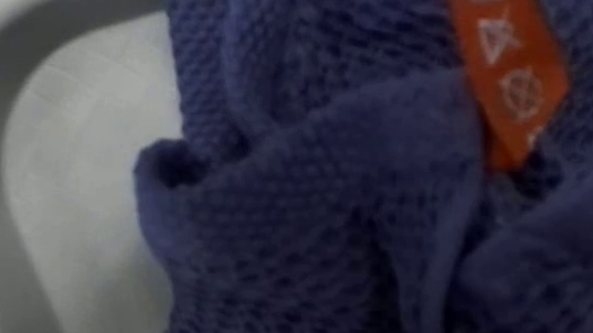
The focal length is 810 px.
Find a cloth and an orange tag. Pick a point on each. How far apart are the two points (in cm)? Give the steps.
Cloth: pixel (343, 242), depth: about 14.4 cm
Orange tag: pixel (516, 67), depth: about 14.8 cm
Offset across the image: about 4.5 cm
Depth offset = 14.8 - 14.4 = 0.4 cm
Straight-line distance = sqrt(offset across the image^2 + depth offset^2) = sqrt(4.5^2 + 0.4^2) = 4.5 cm
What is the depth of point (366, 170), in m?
0.140
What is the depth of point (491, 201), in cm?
14.3
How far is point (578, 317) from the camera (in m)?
0.137
